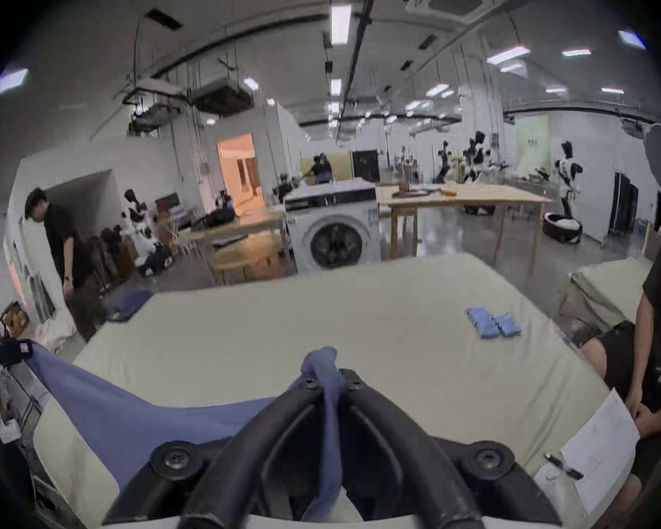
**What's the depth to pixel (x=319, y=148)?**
Close to 706 centimetres.

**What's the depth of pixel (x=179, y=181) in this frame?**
I'd estimate 491 centimetres.

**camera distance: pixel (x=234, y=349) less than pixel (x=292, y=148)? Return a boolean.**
True

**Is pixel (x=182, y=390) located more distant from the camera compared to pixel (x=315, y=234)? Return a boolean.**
False

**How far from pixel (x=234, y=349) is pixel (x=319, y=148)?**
My estimate is 782 centimetres.

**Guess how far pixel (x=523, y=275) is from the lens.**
That's 161 centimetres.

